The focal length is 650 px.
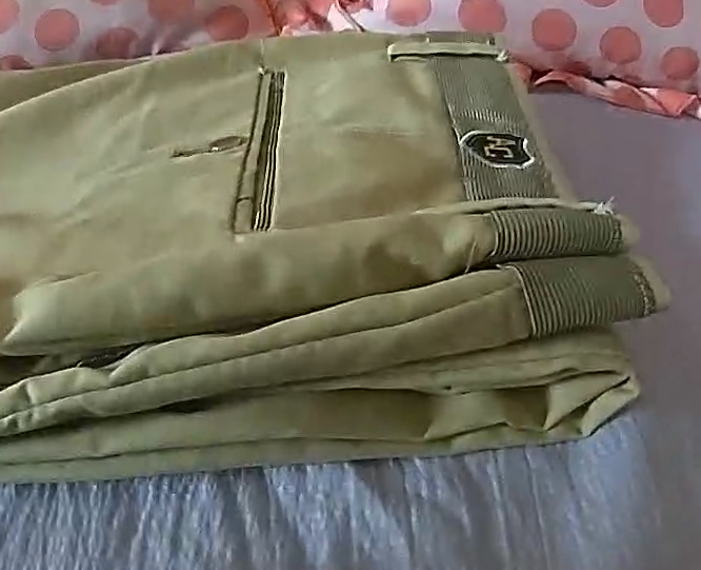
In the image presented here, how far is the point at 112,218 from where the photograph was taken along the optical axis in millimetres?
178

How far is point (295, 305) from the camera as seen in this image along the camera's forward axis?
0.130 m

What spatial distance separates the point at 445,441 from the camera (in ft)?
0.462

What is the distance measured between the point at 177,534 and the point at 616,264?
0.370 feet

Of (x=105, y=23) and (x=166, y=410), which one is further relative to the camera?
(x=105, y=23)

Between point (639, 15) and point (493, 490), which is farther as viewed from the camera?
point (639, 15)

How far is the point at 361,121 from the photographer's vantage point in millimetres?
227

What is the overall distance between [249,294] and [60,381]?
0.137 feet

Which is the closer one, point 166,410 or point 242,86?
point 166,410

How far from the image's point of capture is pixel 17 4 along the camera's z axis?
345mm

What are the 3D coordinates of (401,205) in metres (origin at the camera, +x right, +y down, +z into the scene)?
(0.014, -0.022, 0.182)

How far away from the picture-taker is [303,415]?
0.131m

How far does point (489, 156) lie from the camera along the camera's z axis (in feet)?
0.697

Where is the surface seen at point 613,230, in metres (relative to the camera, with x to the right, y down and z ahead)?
(0.061, -0.015, 0.143)

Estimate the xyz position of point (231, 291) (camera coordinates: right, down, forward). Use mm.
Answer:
(-24, 1, 128)

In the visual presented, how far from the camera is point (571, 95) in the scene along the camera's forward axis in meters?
0.373

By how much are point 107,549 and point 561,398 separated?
10.7cm

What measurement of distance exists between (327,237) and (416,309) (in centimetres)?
2.4

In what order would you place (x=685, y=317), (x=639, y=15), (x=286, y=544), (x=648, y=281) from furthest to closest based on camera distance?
1. (x=639, y=15)
2. (x=685, y=317)
3. (x=648, y=281)
4. (x=286, y=544)

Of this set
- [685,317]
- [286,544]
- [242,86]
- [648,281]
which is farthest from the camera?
[242,86]

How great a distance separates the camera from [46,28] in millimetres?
353

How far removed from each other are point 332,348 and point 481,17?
30.5 cm

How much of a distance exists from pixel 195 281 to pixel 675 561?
0.118 m
